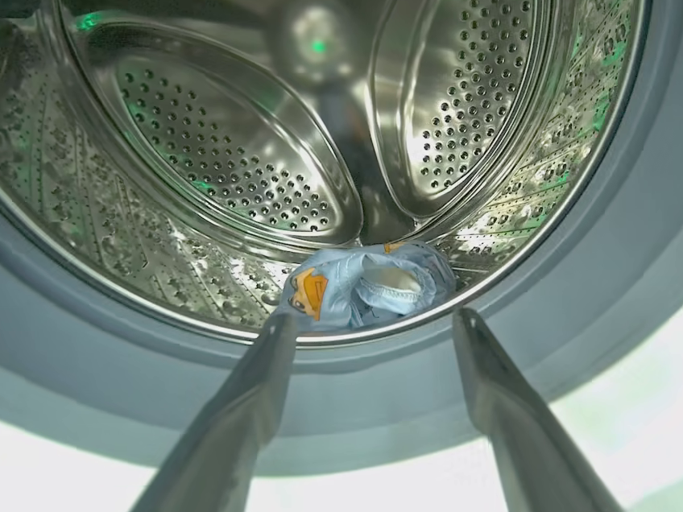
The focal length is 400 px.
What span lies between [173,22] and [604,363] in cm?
44.3

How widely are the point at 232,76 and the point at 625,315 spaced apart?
1.323 ft

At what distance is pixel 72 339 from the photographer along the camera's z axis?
179 millimetres

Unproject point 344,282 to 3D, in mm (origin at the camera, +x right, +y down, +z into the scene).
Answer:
(3, 18, 259)

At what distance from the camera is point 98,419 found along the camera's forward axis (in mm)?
166

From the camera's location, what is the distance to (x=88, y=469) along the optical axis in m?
0.168

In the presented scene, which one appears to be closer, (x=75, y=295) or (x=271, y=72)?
(x=75, y=295)

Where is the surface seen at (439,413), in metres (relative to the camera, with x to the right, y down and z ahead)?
(0.045, 0.072, 0.178)

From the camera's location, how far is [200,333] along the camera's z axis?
225 mm

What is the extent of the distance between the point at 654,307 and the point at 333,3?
0.366 metres

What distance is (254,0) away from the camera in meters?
0.369

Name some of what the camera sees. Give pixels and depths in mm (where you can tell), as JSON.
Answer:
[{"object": "steel drum", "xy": [232, 146]}, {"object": "grey-blue gasket", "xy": [676, 171], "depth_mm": 126}, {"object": "blue printed garment", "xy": [365, 285], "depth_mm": 264}]

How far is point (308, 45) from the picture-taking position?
393mm

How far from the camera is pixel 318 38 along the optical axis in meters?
0.388

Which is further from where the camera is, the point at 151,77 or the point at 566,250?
the point at 151,77

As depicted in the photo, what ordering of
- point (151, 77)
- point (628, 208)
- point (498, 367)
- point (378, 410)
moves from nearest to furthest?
point (498, 367), point (628, 208), point (378, 410), point (151, 77)

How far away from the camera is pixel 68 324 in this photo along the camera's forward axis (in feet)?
0.599

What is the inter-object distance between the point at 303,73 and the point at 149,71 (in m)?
0.150
